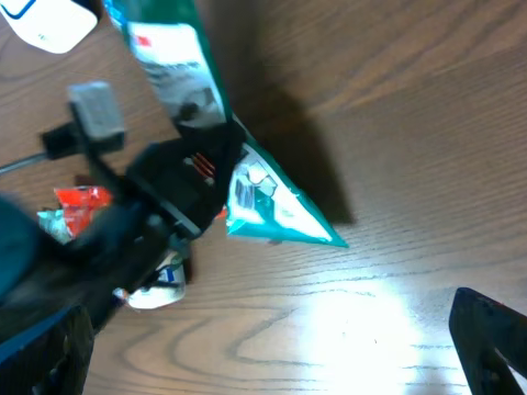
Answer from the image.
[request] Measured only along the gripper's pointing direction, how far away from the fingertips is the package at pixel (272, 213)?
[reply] Roughly 22.6 cm ahead of the tips.
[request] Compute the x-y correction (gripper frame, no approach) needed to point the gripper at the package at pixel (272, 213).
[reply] It's 0.9 cm to the right and 8.3 cm down.
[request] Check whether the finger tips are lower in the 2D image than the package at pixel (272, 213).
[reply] Yes.
